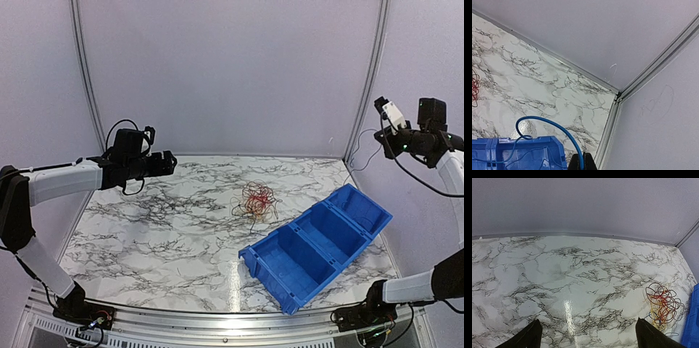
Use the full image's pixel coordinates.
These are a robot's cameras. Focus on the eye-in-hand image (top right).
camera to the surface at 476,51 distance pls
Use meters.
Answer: 0.477 m
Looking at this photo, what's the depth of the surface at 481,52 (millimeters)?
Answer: 481 mm
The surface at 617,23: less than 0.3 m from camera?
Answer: no
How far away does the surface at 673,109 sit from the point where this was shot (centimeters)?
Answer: 33.8 cm
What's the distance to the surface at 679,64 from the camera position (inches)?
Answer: 15.5 in
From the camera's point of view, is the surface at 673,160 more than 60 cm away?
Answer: no
